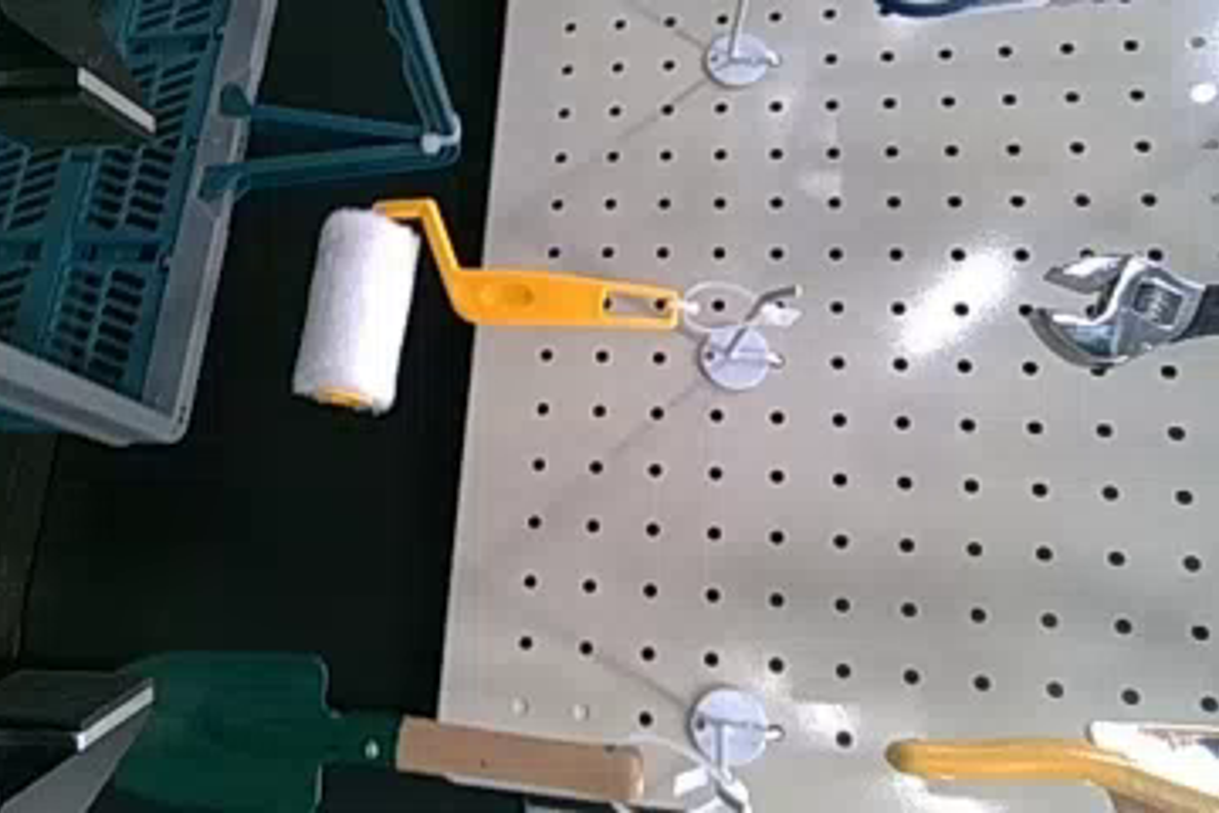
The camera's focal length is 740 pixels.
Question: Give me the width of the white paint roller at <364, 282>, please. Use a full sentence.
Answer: Width-wise, the white paint roller at <364, 282> comes in at 4.0 cm.

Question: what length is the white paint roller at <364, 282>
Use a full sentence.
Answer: The real-world length of the white paint roller at <364, 282> comes to approximately 8.1 cm.

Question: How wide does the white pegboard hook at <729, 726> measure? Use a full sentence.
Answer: Measured across, the white pegboard hook at <729, 726> comes to 3.5 cm.

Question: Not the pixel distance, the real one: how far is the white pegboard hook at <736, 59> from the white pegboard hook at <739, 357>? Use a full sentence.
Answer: distance from the white pegboard hook at <736, 59> to the white pegboard hook at <739, 357> is roughly 17.3 cm

